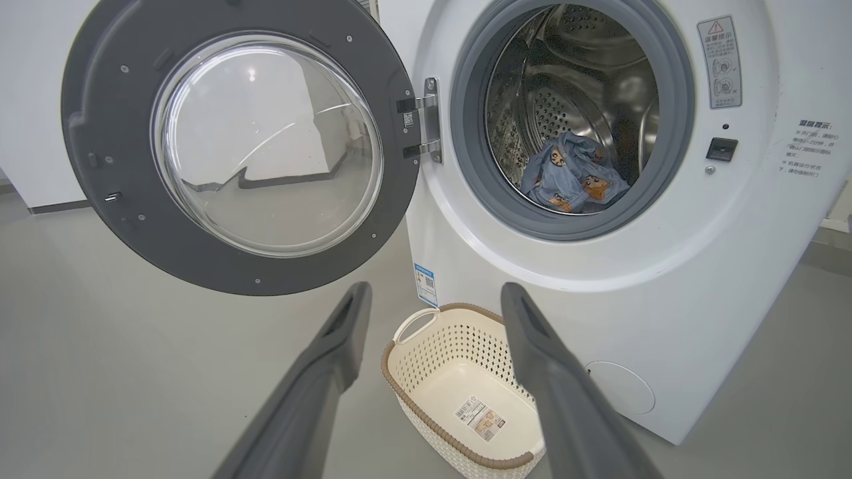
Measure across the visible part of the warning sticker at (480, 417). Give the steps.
True size ~ 6.9 cm
Edges: (464, 404), (497, 432)
Apparent size = sqrt((497 - 464)**2 + (432 - 404)**2) = 43 px
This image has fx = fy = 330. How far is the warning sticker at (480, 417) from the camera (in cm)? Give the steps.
Distance = focal length * true size / apparent size = 330 * 6.9 / 43 = 53.0 cm
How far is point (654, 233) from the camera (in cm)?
37.3
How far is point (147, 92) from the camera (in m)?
0.345
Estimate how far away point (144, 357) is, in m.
0.751
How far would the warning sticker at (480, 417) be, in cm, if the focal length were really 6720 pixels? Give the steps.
Distance = focal length * true size / apparent size = 6720 * 6.9 / 43 = 1078.3 cm
